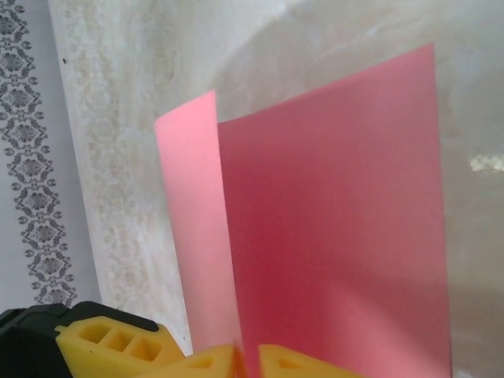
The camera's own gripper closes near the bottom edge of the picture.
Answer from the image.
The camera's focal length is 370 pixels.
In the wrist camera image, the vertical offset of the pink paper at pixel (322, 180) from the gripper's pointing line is 3.6 centimeters up.
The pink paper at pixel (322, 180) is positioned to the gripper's right.
